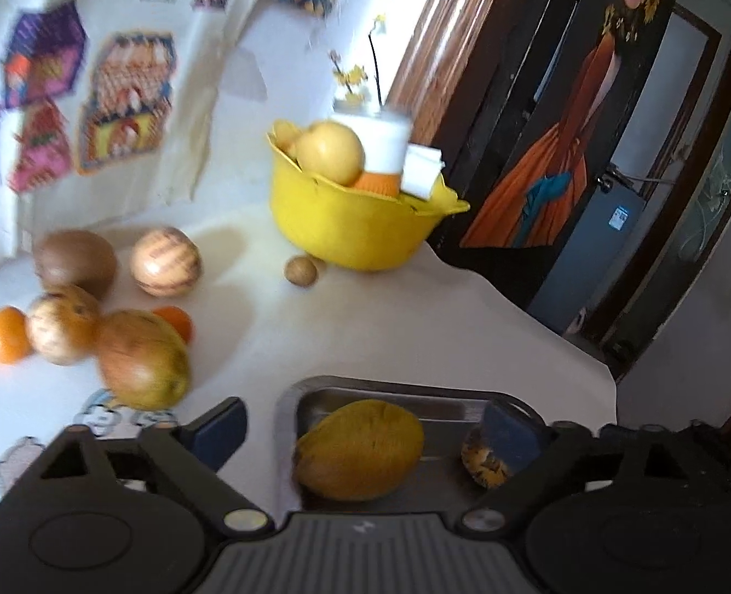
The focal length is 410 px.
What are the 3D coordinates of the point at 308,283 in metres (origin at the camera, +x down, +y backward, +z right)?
(-0.012, -0.358, -0.050)

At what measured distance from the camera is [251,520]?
0.190 ft

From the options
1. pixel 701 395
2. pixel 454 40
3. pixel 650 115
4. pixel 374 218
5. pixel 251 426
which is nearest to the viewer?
pixel 251 426

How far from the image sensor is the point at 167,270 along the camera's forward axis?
0.259 meters

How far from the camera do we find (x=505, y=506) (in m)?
0.061

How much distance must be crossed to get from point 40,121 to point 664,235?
96.92 inches

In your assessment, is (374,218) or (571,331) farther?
(571,331)

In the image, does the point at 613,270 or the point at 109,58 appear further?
the point at 613,270

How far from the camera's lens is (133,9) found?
0.183 metres

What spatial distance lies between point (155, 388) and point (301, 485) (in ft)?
0.290

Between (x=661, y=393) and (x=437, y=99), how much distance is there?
124.3cm

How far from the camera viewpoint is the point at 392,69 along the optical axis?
17.55 inches

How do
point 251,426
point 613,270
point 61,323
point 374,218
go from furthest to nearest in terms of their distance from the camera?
point 613,270 → point 374,218 → point 251,426 → point 61,323

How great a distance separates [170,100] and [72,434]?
0.277m

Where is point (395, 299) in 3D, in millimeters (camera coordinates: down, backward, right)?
(2, -400, 30)

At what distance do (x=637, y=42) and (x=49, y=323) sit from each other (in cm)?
135.9

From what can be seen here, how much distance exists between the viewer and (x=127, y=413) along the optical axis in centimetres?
19.4

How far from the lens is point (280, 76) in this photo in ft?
1.217

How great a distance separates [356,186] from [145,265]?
0.194m

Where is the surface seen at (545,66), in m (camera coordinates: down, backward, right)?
(-0.439, -0.626, 0.341)

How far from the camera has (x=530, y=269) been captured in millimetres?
1243

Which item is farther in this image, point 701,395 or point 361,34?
point 701,395

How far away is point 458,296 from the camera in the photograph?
0.450 m
